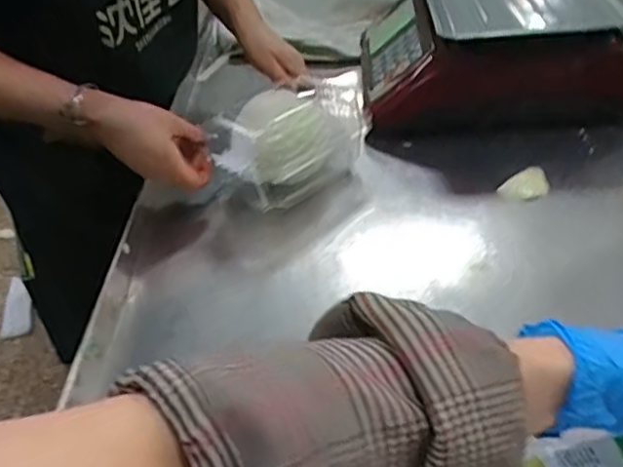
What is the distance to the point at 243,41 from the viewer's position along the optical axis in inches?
34.16

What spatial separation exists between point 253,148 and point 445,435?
0.469m

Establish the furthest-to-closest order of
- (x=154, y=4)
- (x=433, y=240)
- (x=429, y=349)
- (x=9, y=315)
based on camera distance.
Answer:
(x=9, y=315), (x=154, y=4), (x=433, y=240), (x=429, y=349)

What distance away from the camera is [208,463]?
0.228 m

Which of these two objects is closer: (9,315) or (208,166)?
(208,166)

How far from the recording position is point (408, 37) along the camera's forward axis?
2.832 feet

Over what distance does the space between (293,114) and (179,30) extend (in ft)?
0.820

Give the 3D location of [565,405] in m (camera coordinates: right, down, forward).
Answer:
(0.118, 0.080, 0.298)

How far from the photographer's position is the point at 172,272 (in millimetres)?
664

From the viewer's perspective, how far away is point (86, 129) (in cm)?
69.8

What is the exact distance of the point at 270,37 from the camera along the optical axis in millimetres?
848

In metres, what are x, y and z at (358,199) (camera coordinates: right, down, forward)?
(0.053, -0.038, 0.723)

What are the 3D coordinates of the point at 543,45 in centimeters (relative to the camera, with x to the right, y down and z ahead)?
(27.0, -21.9, 74.8)

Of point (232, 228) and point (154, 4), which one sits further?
point (154, 4)

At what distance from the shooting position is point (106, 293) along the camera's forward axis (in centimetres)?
56.8

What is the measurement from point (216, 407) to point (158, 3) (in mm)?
659

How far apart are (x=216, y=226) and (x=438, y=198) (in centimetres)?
24.2

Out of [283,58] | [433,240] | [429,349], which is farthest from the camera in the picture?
[283,58]

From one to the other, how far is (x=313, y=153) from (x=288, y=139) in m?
0.045

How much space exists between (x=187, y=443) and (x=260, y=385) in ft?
0.112

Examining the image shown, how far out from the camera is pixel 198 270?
2.184 feet

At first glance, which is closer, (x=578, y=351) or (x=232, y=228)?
(x=578, y=351)

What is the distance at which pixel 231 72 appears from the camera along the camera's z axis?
0.980m
